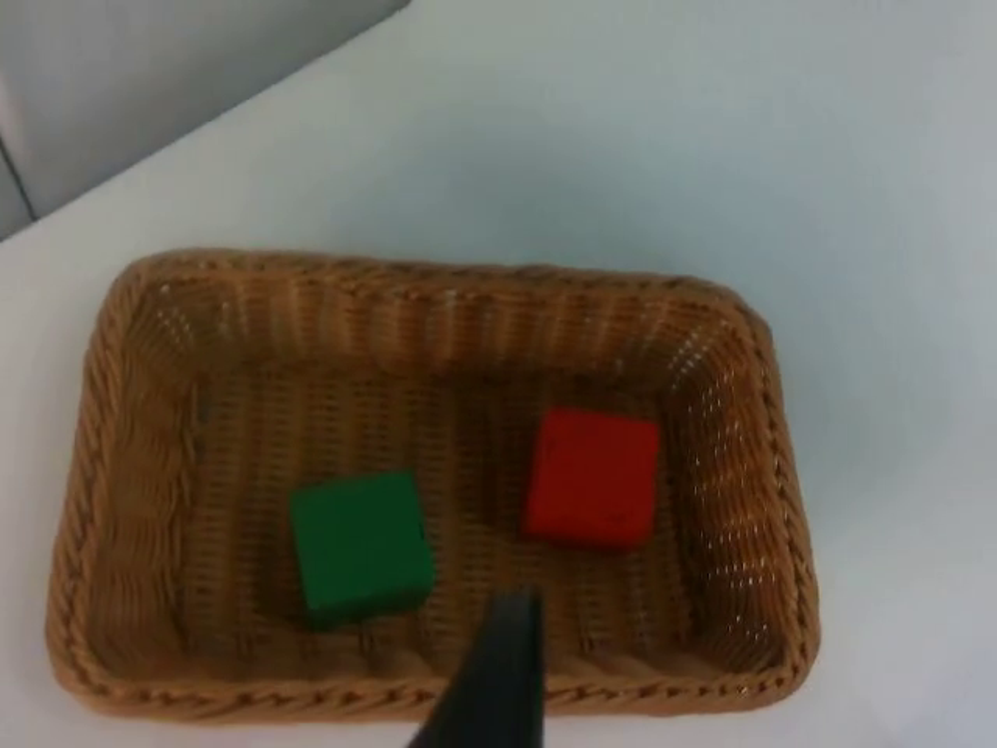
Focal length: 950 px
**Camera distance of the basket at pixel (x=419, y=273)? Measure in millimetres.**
The camera is 423 millimetres from the basket at pixel (x=419, y=273).

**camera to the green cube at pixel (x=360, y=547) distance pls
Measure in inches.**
It's about 14.5 inches away.

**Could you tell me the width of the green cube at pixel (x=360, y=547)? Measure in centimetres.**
The green cube at pixel (x=360, y=547): about 5.0 centimetres.

